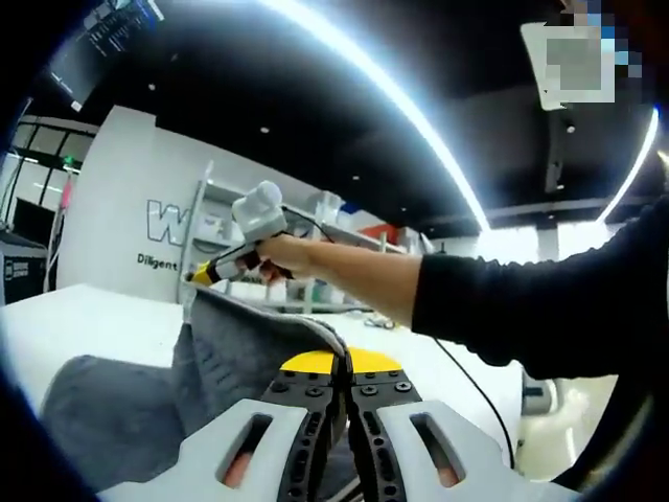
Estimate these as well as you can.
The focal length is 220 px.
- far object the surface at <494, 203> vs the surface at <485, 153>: the surface at <494, 203>
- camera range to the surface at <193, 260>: 2.27 metres
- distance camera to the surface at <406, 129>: 2.33 metres
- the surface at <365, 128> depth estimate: 2.39 metres
